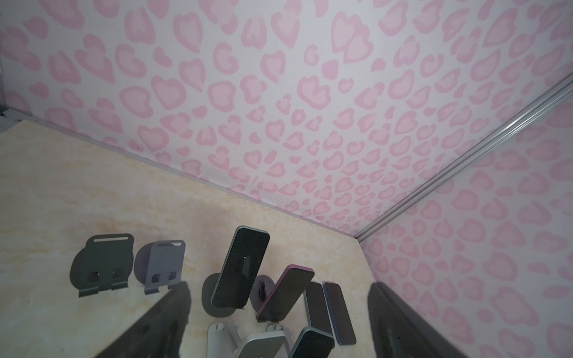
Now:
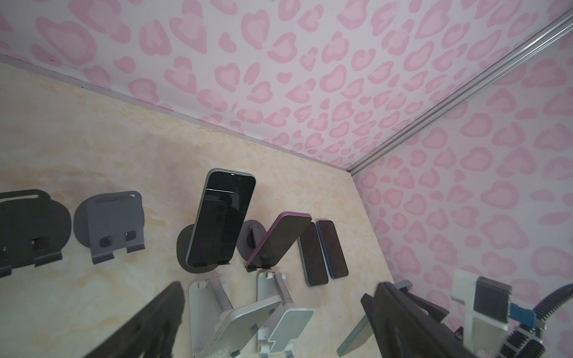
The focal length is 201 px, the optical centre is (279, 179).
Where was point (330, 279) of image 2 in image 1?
[337, 345]
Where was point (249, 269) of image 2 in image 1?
[259, 320]
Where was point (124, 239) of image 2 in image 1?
[167, 278]
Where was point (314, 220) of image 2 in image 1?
[321, 282]
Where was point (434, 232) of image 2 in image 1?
[445, 304]
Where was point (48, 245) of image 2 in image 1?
[121, 275]
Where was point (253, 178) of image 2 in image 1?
[269, 236]
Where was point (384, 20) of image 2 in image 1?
[367, 124]
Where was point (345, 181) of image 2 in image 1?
[352, 247]
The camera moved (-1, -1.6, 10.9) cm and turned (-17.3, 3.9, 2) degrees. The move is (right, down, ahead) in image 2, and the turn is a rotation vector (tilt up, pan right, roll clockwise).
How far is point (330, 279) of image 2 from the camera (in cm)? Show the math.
Match in image 1: (337, 345)
Lens distortion: small, but non-square pixels can throw off triangulation
Estimated depth ≈ 50.9 cm
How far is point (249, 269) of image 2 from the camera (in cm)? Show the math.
Match in image 1: (259, 320)
Lens distortion: small, but non-square pixels can throw off triangulation
Estimated depth ≈ 38.3 cm
